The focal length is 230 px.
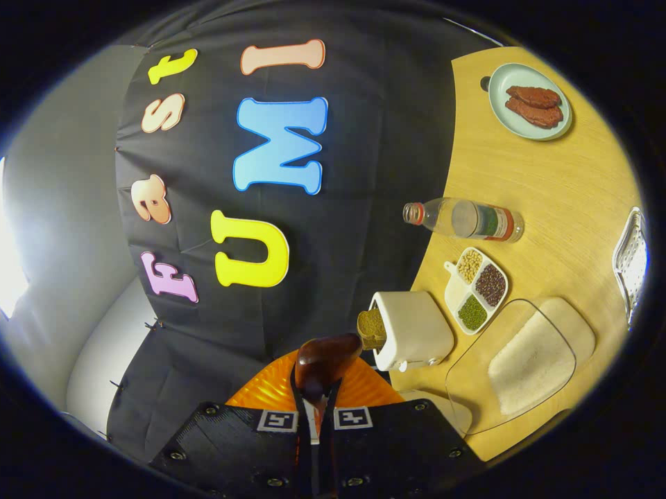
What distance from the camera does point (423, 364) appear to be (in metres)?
0.408

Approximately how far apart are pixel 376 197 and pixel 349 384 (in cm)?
62.8

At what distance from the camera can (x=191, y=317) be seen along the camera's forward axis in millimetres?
885

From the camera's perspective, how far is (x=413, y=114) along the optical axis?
19.88 inches

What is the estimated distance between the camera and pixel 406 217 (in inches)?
11.07

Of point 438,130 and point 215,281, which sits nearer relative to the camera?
point 438,130

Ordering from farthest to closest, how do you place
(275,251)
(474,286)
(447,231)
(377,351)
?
(275,251) → (377,351) → (474,286) → (447,231)

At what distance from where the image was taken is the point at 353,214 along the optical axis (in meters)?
0.686

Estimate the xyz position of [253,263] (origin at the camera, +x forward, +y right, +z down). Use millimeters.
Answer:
(800, -297, 57)

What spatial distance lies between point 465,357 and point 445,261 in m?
0.270

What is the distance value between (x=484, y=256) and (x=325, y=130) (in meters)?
0.549

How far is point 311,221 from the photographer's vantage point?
71.0 centimetres

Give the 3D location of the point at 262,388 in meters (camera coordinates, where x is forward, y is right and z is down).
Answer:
(0.083, -0.032, 0.075)

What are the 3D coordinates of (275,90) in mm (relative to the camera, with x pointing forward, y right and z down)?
(496, -157, -551)

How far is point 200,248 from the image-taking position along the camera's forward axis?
78.1 cm

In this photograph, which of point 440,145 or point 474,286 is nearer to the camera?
point 474,286

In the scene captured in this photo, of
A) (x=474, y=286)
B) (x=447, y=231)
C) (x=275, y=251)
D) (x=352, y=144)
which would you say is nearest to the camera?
(x=447, y=231)

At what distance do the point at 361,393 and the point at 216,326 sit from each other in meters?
1.041

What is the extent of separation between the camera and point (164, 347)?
93.8 cm

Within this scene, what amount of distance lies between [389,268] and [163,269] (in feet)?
3.246

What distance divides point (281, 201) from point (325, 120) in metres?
0.321

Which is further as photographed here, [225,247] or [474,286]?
[225,247]

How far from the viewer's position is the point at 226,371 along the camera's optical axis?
949 millimetres
